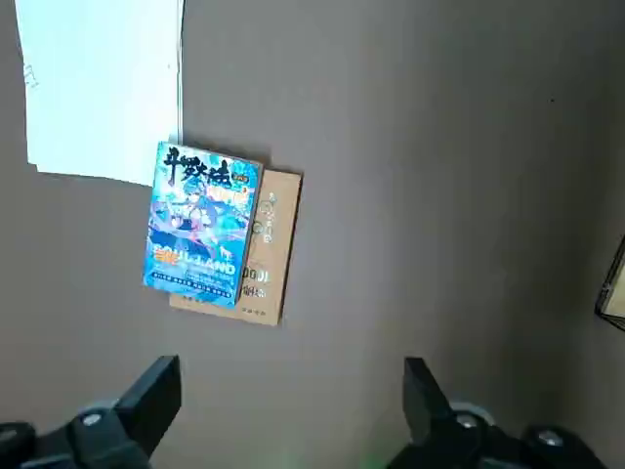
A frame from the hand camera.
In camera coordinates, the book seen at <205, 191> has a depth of 20.3 inches.
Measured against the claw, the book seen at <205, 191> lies left.
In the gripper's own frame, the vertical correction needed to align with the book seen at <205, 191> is 2.8 inches up.
